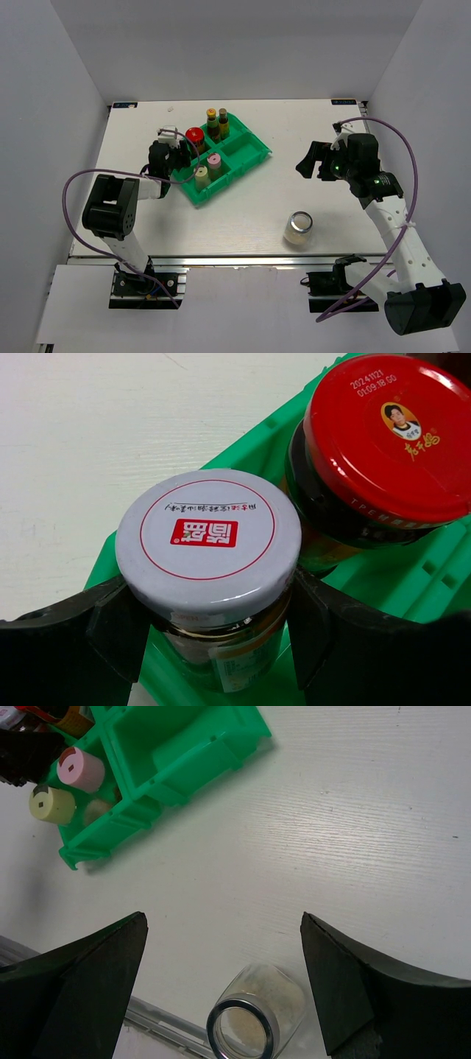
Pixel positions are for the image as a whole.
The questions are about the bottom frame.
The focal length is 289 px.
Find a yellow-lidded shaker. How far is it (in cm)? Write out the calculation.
Position in the image: (51, 805)
Edge pixels: (47, 821), (56, 788)
Span in the image = sqrt((56 - 47)^2 + (821 - 788)^2) = 34 px
True span ≈ 4.5 cm
Distance = focal length * true span / span in the image = 289 * 4.5 / 34 = 38.2 cm
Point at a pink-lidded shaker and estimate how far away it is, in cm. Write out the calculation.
Position in the image: (81, 769)
Edge pixels: (73, 786), (89, 754)
Span in the image = sqrt((89 - 73)^2 + (786 - 754)^2) = 36 px
True span ≈ 4.4 cm
Distance = focal length * true span / span in the image = 289 * 4.4 / 36 = 35.3 cm
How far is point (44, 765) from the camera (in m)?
0.404
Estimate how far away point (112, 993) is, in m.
0.107
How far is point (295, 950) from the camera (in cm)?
34.8
